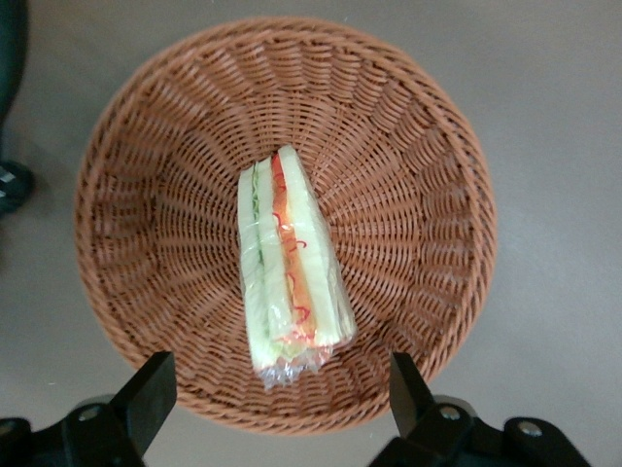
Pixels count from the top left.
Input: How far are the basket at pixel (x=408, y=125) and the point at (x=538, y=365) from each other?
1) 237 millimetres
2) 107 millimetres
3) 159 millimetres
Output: 1
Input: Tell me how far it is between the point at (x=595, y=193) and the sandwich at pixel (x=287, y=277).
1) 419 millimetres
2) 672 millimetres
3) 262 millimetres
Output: 3
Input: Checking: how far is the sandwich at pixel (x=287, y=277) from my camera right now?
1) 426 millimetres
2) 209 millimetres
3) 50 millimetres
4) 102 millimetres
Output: 2
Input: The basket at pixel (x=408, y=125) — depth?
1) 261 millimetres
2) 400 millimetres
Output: 1
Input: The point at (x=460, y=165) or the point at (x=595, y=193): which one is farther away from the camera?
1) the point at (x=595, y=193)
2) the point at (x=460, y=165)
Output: 1
